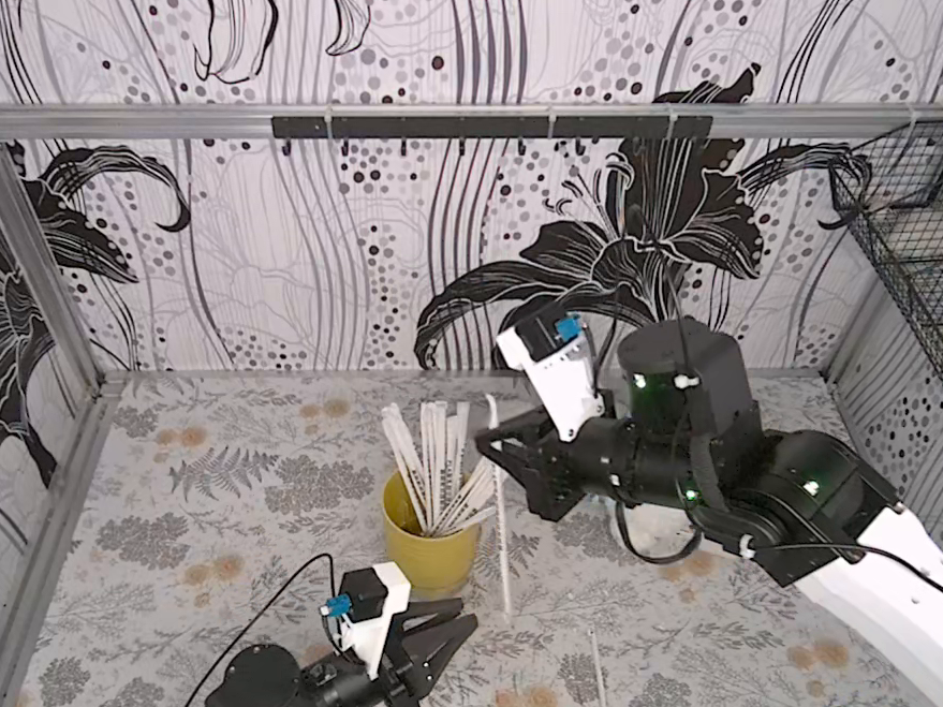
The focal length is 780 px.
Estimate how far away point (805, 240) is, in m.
1.105
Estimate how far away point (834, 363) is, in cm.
124.8
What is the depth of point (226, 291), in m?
1.157
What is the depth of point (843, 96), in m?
0.942
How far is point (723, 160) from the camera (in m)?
1.013
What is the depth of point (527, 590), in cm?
100.0
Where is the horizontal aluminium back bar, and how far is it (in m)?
(474, 120), 0.951 m
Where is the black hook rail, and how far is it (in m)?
(280, 127), 0.921 m
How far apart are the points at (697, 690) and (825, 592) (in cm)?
50.5
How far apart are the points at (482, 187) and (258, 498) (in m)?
0.520
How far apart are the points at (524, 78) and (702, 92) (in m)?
0.216
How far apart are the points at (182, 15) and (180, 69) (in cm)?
6.1
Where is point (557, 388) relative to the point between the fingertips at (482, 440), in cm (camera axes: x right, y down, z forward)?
4.6, -3.6, -9.8
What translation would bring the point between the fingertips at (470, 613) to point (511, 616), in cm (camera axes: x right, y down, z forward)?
6.6, 6.1, 27.1
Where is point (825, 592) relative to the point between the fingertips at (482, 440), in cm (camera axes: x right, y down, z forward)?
18.2, 8.9, -20.2
